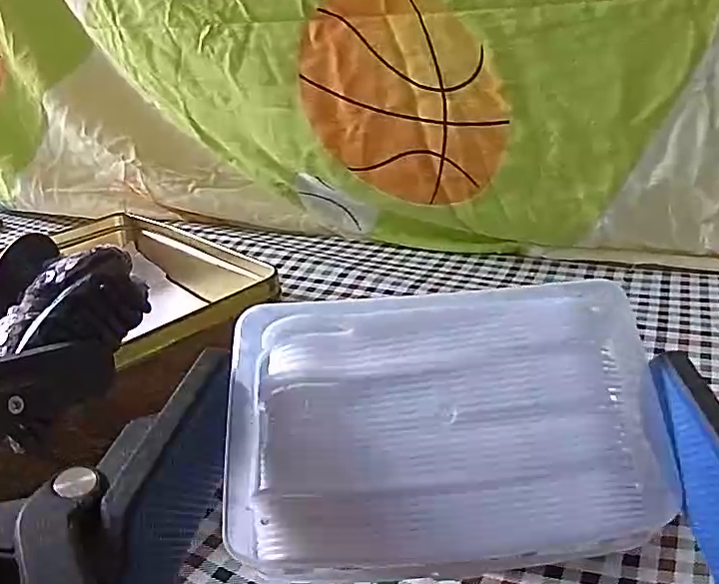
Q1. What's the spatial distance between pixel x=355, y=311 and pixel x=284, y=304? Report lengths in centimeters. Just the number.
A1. 1.5

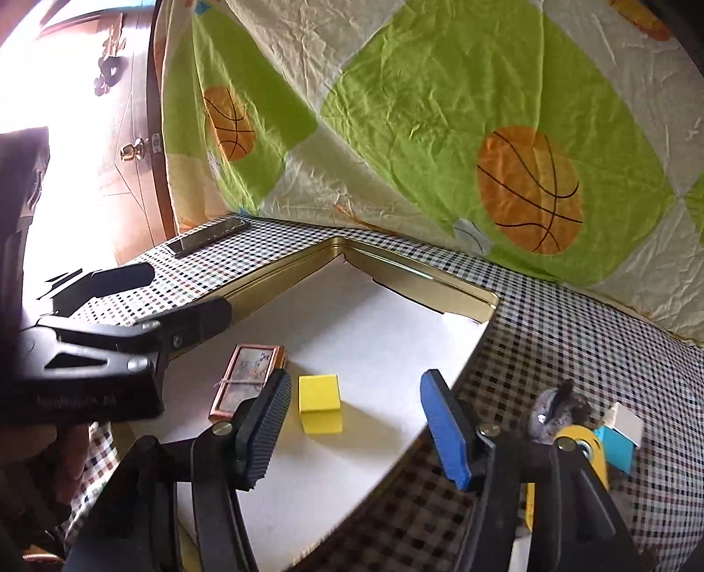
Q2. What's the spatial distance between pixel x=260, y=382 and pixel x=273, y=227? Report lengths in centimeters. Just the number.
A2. 37.2

